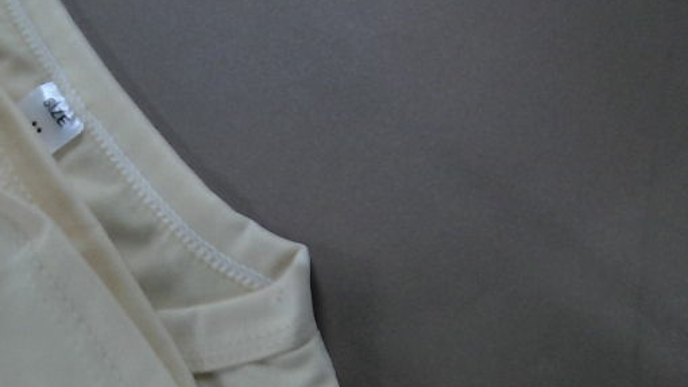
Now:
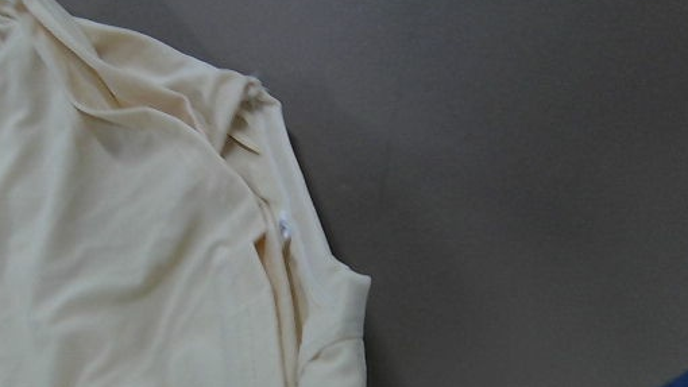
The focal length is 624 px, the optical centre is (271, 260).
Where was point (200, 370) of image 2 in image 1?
out of view
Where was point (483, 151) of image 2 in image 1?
out of view
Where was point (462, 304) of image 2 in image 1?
out of view
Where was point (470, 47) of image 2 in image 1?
out of view
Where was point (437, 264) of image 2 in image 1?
out of view
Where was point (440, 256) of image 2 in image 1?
out of view
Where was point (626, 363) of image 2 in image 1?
out of view
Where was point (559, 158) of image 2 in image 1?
out of view
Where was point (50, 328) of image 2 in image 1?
out of view
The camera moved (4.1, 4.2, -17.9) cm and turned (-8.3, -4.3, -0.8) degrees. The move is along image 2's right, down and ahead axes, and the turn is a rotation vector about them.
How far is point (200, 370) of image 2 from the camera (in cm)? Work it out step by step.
In image 1: out of view, so can't triangulate
Depth by eye ≈ 31.7 cm
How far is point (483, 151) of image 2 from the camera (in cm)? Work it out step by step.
In image 1: out of view, so can't triangulate
Depth by eye ≈ 30.8 cm
